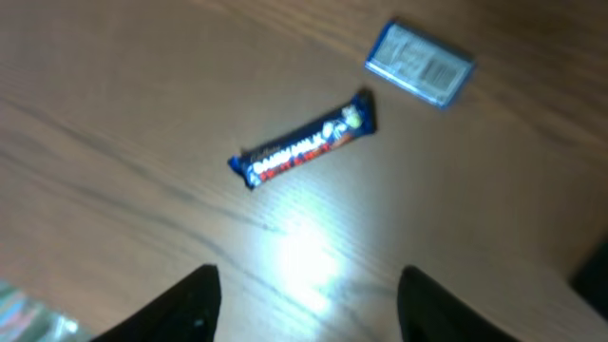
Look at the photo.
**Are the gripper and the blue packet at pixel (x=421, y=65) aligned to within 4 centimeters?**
no

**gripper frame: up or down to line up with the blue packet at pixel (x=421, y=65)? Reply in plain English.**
For pointing at the blue packet at pixel (x=421, y=65), the required vertical shift in the gripper frame is up.

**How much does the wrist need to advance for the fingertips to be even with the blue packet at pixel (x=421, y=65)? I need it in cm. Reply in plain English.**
The approach depth from the fingertips to the blue packet at pixel (x=421, y=65) is about 18.3 centimeters.

